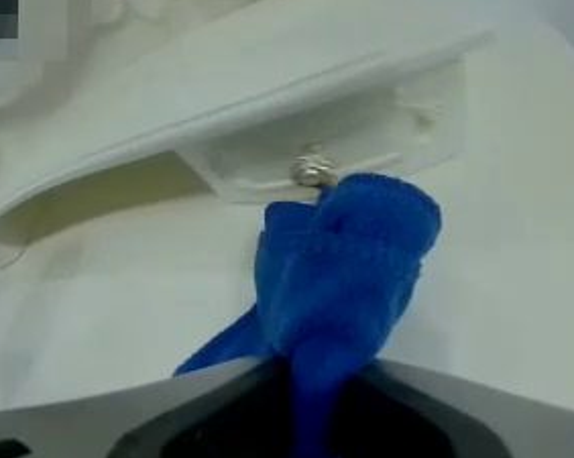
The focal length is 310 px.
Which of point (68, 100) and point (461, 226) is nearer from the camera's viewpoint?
point (461, 226)

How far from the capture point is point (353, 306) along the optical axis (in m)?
0.09

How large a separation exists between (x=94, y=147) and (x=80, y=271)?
6.82 inches

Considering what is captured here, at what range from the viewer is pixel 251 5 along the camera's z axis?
0.20m

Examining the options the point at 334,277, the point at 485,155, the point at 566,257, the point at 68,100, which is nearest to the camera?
the point at 334,277

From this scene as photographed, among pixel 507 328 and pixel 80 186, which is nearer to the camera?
pixel 507 328

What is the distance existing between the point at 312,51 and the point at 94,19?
0.21 meters

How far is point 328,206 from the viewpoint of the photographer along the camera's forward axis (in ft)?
0.33

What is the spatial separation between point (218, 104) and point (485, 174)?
0.494 ft

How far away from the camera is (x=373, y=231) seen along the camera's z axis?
95 mm

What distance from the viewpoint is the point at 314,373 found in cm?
9.2

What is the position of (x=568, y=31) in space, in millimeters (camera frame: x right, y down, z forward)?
(230, -161, 165)

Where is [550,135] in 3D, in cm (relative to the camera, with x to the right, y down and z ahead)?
(16.1, -5.6, 14.6)

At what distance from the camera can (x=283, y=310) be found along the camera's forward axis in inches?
3.94

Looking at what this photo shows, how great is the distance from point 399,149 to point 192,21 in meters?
0.20

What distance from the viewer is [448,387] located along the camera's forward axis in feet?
0.24

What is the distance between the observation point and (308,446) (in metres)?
0.10

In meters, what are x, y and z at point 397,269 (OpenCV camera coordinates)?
(0.035, 0.013, 0.094)

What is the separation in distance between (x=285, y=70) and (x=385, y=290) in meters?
0.10

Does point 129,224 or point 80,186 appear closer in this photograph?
point 129,224

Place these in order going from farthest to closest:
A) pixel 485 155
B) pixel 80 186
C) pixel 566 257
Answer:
pixel 80 186
pixel 485 155
pixel 566 257

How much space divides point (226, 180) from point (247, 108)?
0.08 m

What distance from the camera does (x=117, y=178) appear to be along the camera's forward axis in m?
0.34
